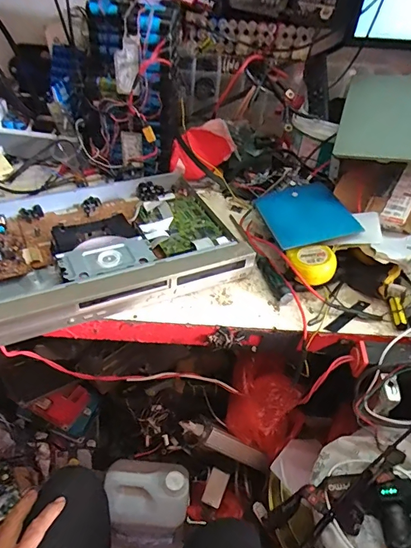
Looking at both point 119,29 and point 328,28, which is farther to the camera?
point 328,28

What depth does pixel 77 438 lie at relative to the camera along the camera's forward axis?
0.92m

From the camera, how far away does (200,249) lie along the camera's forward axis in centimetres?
63.4

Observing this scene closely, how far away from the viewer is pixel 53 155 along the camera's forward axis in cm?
81.9

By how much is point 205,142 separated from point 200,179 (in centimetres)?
7.9

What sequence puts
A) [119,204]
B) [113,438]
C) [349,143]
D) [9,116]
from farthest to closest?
1. [113,438]
2. [9,116]
3. [119,204]
4. [349,143]

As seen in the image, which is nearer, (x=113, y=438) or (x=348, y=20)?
(x=348, y=20)

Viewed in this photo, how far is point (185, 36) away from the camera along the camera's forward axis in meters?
0.82

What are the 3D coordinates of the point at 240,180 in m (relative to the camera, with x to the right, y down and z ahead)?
(0.072, -0.190, 0.867)

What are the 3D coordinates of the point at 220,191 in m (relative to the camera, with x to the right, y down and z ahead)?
(0.029, -0.164, 0.852)

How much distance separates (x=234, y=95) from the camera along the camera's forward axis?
84.4 cm

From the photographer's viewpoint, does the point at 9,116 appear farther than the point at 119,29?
Yes

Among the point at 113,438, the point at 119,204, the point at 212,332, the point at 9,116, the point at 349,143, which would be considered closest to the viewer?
the point at 212,332

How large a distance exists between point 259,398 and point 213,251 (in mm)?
310

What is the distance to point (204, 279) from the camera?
2.069ft

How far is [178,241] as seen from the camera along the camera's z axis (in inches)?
26.35

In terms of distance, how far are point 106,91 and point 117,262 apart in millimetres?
323

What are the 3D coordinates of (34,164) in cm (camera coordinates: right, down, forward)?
(-33.5, -21.2, 82.0)

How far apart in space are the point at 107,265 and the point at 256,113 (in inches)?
19.56

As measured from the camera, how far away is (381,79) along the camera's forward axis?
78.4 centimetres

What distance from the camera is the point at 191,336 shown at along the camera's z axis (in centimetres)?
60.0

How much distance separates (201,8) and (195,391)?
2.393ft

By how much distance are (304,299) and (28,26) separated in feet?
2.42
